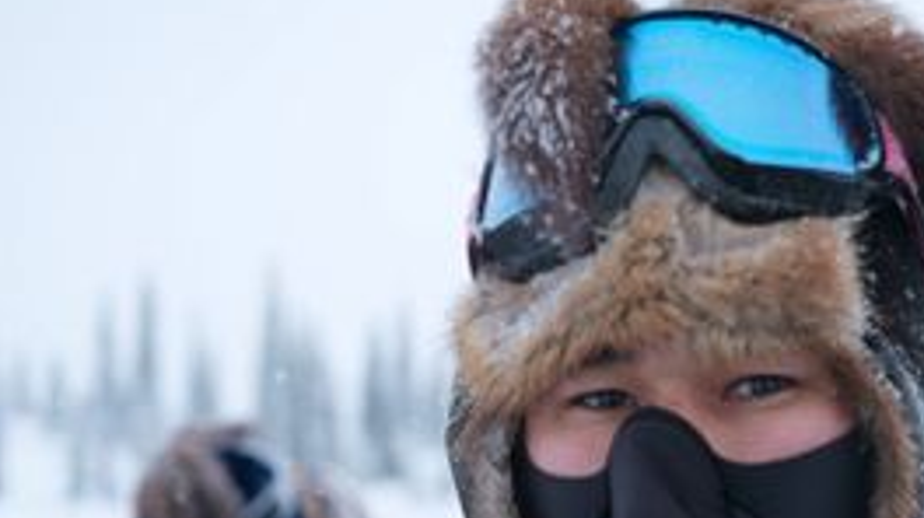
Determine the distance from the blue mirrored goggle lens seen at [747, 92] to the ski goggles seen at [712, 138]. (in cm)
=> 4 centimetres
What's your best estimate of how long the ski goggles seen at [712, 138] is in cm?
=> 16 centimetres
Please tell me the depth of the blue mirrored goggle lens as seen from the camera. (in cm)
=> 90 centimetres
